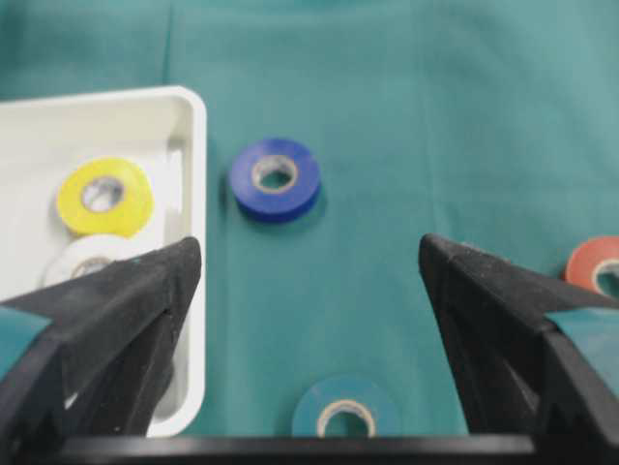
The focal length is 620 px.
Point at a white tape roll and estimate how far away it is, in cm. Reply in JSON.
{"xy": [89, 254], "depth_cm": 47.7}
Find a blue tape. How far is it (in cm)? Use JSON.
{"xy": [284, 203], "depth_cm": 49.6}
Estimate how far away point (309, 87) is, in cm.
57.9
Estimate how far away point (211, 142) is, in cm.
55.2
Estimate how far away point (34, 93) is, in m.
0.59
